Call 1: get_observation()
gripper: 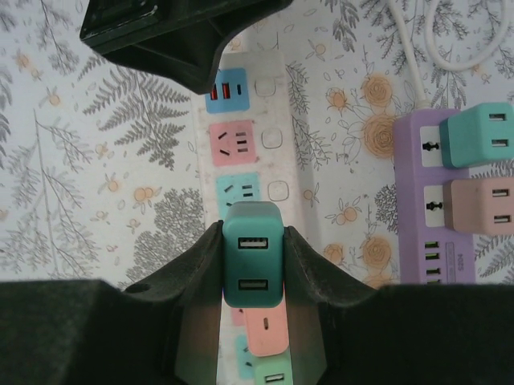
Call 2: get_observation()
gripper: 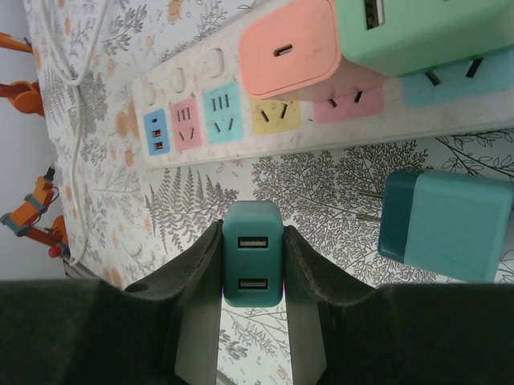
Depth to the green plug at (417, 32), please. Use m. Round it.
0.07 m
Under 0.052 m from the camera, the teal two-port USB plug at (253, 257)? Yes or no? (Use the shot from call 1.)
no
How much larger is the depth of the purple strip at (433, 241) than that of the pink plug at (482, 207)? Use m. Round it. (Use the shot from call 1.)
0.04 m
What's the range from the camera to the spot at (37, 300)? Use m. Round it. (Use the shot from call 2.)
0.03 m
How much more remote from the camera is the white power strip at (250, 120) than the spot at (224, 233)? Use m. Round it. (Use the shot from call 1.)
0.12 m
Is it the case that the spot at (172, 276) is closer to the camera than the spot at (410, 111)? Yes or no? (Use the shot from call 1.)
yes
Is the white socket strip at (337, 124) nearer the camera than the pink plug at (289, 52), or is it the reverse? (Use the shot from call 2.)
the pink plug
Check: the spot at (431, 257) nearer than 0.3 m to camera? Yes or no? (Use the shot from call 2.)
yes
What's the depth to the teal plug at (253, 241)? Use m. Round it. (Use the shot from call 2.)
0.13 m
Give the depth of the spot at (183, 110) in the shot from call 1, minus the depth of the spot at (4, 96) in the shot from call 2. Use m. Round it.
-0.32 m
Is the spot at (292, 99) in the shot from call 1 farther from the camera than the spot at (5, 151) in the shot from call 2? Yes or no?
no
